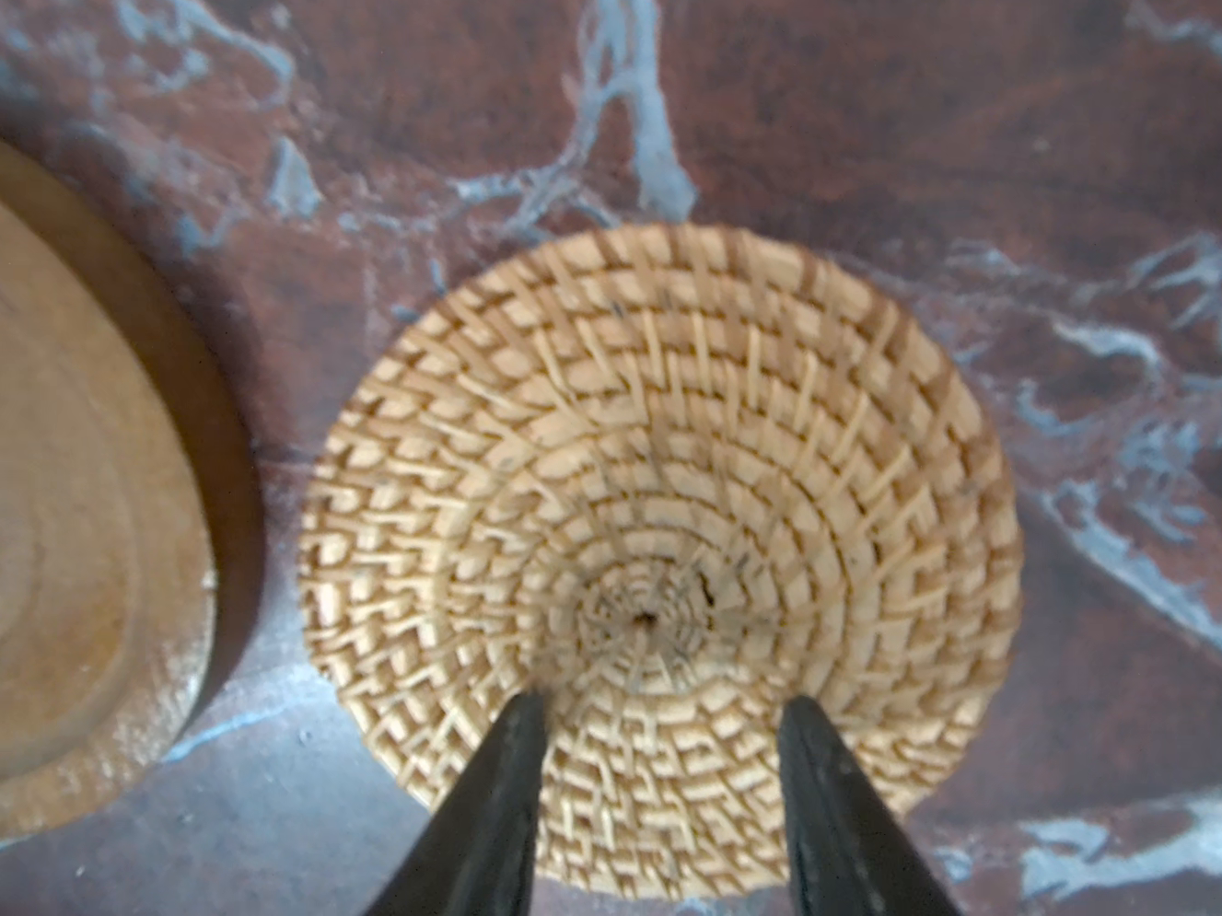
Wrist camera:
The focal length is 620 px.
How wide do my fingers need to spread to hold the tan rattan coaster at (660, 495)? No need to be exact.
Answer:
4 inches.
Quick one: depth of the tan rattan coaster at (660, 495)? No need to be exact.
Answer:
3 inches.
